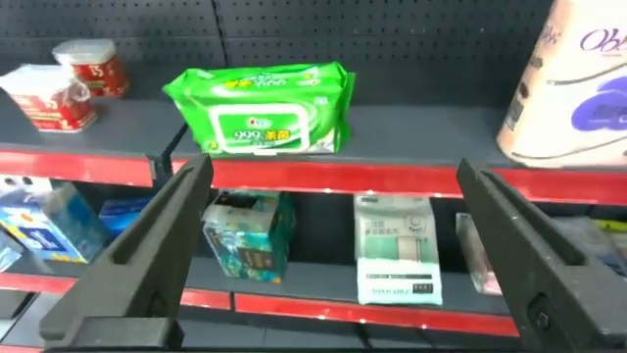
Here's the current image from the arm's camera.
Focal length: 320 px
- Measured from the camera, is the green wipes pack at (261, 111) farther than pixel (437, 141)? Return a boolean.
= False
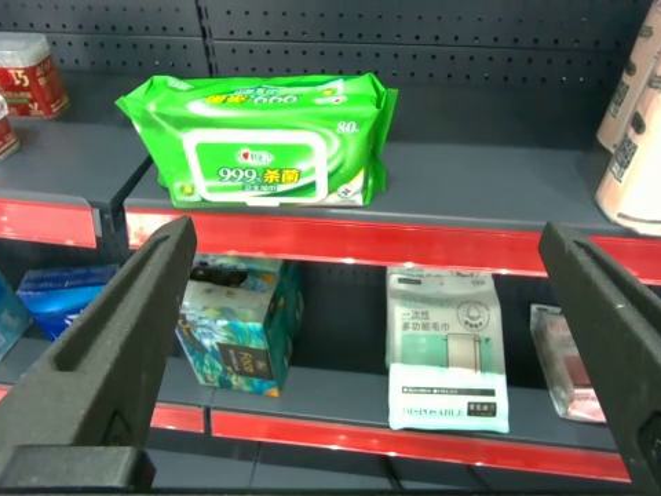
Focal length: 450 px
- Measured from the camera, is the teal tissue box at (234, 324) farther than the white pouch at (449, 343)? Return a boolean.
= False
